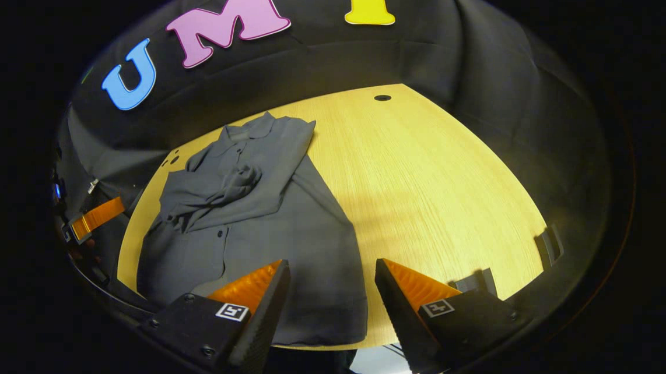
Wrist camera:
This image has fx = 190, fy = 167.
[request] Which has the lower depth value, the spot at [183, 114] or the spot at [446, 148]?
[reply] The spot at [446, 148].
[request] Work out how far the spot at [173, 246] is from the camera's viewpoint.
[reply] Around 26.2 cm.
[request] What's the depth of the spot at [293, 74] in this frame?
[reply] Around 49.6 cm.
